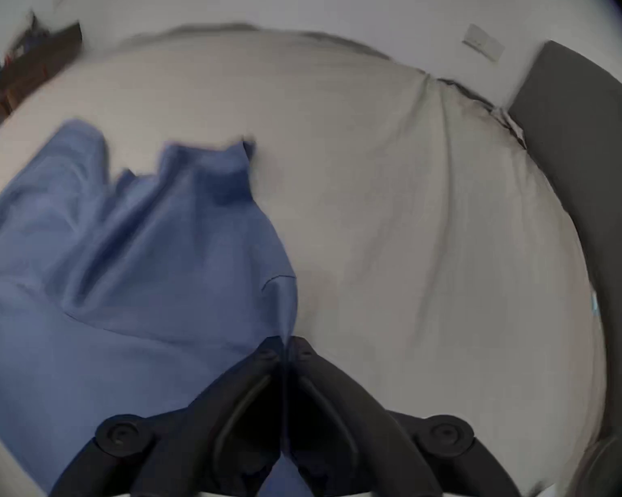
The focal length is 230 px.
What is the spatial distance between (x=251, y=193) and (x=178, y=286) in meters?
0.10

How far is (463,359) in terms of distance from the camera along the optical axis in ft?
0.51

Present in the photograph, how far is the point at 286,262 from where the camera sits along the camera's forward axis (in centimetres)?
16.4

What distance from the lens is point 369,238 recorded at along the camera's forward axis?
0.19 meters

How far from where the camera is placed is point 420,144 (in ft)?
0.98

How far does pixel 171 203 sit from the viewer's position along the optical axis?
0.16 metres

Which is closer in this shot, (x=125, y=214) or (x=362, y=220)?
(x=125, y=214)

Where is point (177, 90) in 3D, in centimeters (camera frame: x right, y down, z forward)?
(-20.9, -25.9, 27.2)

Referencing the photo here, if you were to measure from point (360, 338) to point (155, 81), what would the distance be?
1.692ft

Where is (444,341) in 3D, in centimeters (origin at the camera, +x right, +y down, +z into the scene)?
(11.1, 7.5, 16.1)

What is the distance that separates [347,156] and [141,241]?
0.22 m

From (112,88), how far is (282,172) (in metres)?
0.46

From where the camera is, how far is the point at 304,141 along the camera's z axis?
244mm

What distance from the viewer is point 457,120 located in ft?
1.37

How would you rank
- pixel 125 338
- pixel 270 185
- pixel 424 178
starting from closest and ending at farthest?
pixel 125 338 < pixel 270 185 < pixel 424 178

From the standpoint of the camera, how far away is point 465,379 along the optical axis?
146mm

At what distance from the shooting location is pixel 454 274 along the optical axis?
0.19m

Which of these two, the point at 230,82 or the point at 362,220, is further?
the point at 230,82

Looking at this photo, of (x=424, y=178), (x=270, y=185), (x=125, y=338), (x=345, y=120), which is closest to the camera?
(x=125, y=338)

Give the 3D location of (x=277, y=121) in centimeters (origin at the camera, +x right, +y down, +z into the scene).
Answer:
(-3.9, -15.8, 25.6)

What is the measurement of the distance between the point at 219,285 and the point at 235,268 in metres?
0.02

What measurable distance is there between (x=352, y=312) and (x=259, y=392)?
0.335ft

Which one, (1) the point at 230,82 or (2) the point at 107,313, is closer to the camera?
(2) the point at 107,313
